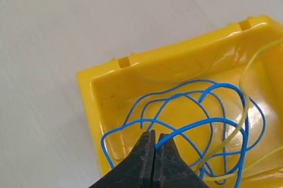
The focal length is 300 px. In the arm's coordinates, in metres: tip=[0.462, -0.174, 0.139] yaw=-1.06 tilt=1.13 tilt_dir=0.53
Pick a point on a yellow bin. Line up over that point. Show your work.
Yellow bin: at (87, 101)
Where the gripper would land: (170, 156)
Gap right in the image ≈ -0.051 m
Gap up in the image ≈ 0.031 m
Image right, in the arm's axes = (cos(yaw), sin(yaw)) = (cos(-1.06), sin(-1.06)) = (0.489, -0.872)
Image up, in the arm's axes = (-sin(yaw), cos(yaw)) = (0.872, 0.489)
Move = gap right · image right + gap up · image up = -0.051 · (0.489, -0.872) + 0.031 · (0.872, 0.489) = (0.002, 0.060) m
Target = tip + move = (0.462, -0.174) + (0.002, 0.060) = (0.464, -0.114) m
Distance to move = √(0.002² + 0.060²) = 0.060 m
Lined up to begin with (within 0.02 m)? 0.060 ≥ 0.02, so no
